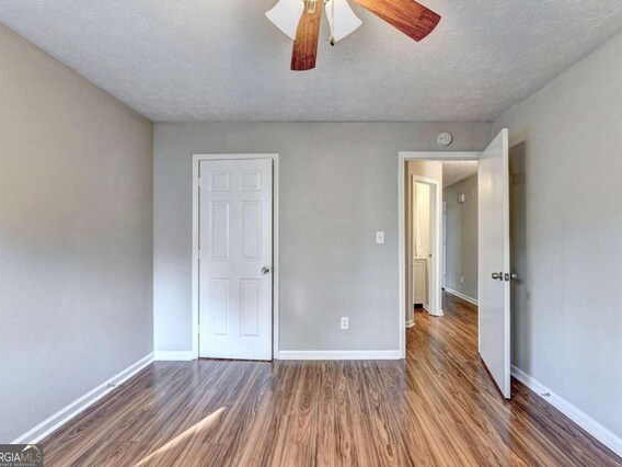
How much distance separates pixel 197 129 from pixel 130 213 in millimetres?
1034

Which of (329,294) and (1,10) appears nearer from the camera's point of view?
(1,10)

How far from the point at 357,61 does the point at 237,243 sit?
1.95m

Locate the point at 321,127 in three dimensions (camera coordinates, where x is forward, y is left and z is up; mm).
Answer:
(3120, -108, 1050)

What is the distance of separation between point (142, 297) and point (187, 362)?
0.76 meters

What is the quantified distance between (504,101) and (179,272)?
133 inches

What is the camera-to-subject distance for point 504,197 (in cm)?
227

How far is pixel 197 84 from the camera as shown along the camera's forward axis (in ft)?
7.87

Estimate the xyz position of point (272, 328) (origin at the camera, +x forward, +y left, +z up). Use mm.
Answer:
(3109, 377, -932)

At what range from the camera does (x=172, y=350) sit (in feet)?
10.5

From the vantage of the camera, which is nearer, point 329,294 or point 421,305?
point 329,294

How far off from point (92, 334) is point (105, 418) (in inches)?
23.0

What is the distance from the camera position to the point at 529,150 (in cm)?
247

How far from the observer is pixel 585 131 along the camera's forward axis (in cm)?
194

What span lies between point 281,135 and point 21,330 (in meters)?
2.41

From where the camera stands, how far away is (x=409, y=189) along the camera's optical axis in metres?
4.03

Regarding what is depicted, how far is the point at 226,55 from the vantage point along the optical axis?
6.58ft

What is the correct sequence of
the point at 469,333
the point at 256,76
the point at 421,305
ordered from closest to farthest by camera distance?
the point at 256,76 < the point at 469,333 < the point at 421,305

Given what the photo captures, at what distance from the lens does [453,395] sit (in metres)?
2.34

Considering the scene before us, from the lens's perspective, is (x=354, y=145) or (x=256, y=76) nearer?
(x=256, y=76)

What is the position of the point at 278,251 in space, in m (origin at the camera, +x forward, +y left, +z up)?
(3.13, 0.31, -0.18)

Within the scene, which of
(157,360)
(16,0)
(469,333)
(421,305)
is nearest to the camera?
(16,0)

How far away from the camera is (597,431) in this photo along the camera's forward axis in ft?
5.97
